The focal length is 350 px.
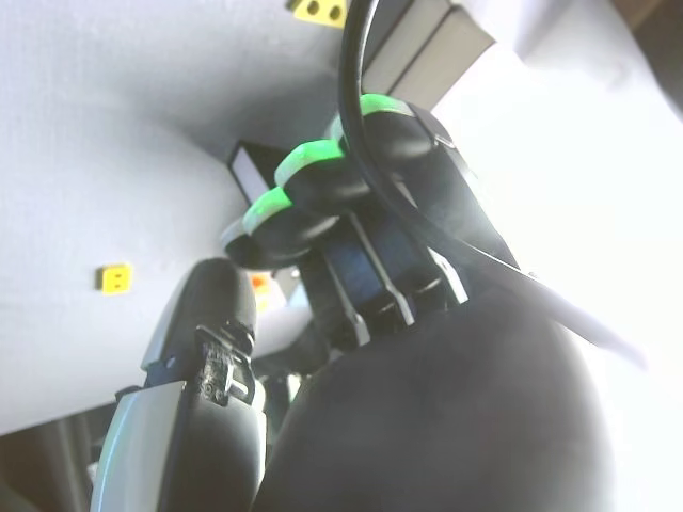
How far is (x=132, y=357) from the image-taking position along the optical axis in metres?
0.493

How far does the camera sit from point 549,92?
17.23 inches

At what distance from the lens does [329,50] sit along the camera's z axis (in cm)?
28.3

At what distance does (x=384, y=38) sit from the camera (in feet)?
0.994

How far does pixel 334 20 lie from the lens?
254 mm

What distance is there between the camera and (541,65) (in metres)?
0.429

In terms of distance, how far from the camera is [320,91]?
31.4 centimetres
